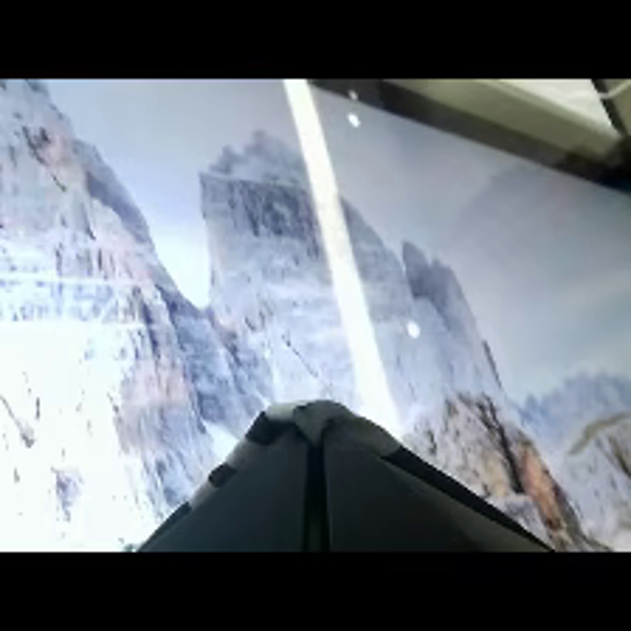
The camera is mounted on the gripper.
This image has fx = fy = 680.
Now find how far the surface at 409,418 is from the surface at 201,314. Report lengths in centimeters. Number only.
17.2
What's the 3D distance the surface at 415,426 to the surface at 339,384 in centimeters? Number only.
6.8
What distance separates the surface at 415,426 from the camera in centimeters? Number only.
49.3
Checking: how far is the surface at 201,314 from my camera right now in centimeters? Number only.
43.7
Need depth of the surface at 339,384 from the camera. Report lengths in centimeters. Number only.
47.3
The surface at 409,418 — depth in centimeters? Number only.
49.3
